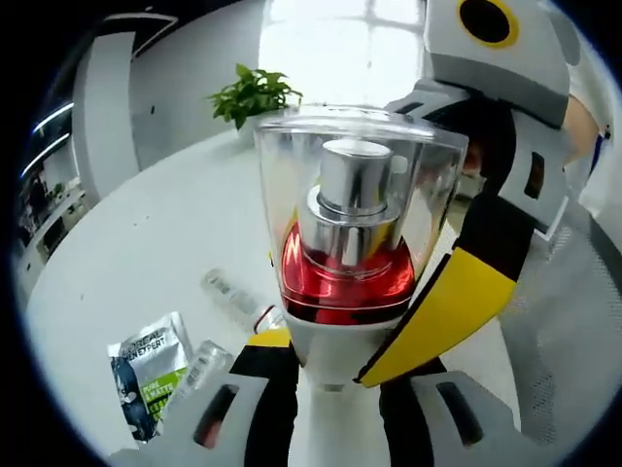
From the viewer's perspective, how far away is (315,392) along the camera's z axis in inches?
4.88

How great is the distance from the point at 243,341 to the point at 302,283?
0.452 feet

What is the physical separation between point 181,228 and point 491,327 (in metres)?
0.46

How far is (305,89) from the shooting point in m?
1.65

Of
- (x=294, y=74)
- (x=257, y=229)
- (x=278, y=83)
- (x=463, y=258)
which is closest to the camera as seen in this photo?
(x=463, y=258)

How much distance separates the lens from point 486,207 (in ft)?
0.15

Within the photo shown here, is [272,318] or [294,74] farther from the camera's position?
[294,74]

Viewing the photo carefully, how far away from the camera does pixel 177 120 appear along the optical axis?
171.4 centimetres

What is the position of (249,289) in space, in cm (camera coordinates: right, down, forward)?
(-8.5, 5.2, 20.0)

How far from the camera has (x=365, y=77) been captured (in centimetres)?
154.4

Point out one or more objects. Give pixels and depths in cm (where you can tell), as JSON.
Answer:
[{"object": "bottle", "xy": [349, 254], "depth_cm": 5.4}, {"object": "sachet", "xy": [151, 370]}]

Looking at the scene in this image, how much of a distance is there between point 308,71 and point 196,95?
4.419 feet

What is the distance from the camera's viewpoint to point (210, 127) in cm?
186.5

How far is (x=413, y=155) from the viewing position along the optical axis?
0.04 metres

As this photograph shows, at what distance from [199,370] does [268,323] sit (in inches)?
3.17

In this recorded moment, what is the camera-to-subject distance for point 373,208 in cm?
4.8

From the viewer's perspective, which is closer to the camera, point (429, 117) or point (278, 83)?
point (429, 117)

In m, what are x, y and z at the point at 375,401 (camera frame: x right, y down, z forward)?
(0.034, 0.122, 0.118)
